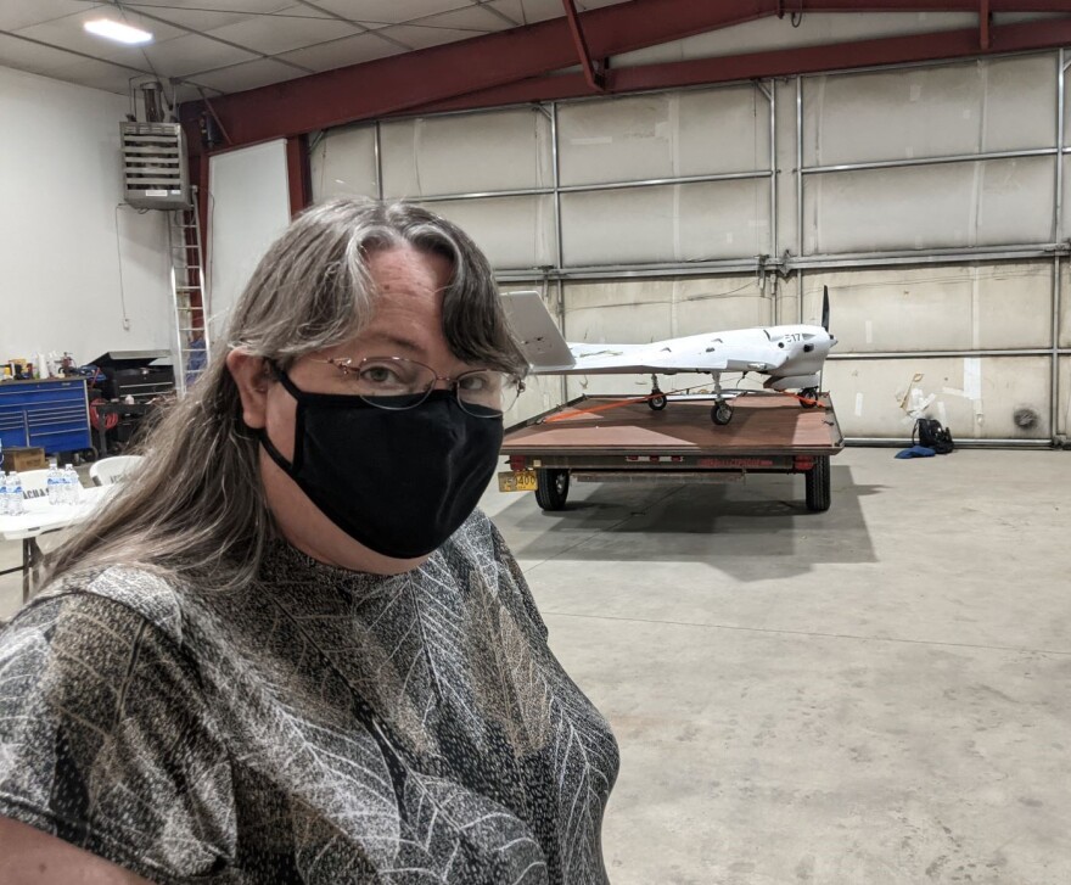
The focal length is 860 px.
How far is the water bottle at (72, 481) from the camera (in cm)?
493.0
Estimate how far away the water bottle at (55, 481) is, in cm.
485.2
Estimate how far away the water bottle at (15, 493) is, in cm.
455.5
